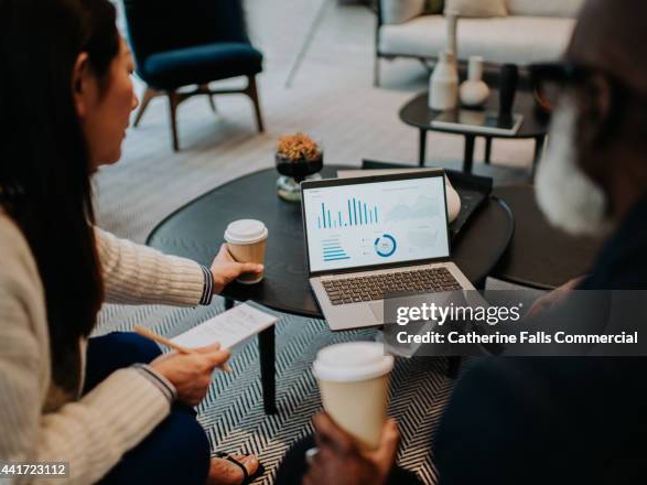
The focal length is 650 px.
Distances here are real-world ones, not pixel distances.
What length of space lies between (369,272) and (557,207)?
0.77m

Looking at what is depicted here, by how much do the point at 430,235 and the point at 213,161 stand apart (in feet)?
6.49

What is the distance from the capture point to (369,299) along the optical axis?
4.48 feet

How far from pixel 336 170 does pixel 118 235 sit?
0.99 meters

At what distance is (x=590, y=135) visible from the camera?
604 mm

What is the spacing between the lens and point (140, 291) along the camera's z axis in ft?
4.26

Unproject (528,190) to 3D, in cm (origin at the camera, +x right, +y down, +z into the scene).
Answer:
(63, -16, 201)

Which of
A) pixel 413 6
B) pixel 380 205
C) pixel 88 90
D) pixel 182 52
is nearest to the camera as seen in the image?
pixel 88 90

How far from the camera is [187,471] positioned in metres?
1.06

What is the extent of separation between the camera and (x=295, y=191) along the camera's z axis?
5.98ft

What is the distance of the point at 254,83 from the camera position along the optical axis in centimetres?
348

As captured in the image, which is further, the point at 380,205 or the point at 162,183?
the point at 162,183

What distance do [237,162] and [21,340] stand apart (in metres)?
2.51

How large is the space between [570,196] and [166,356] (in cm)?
70

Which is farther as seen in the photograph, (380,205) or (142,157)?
(142,157)

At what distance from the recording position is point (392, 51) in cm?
411

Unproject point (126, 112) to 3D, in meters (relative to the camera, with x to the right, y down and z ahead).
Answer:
(-0.30, -0.20, 0.99)

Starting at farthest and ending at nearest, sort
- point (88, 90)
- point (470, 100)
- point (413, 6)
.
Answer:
point (413, 6) → point (470, 100) → point (88, 90)

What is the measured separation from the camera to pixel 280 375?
1.77m

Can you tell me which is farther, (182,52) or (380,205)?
(182,52)

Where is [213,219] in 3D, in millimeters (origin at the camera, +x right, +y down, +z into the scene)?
(-296, -61, 1758)

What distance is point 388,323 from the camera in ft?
4.36

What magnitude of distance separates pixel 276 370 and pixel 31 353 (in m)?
1.05
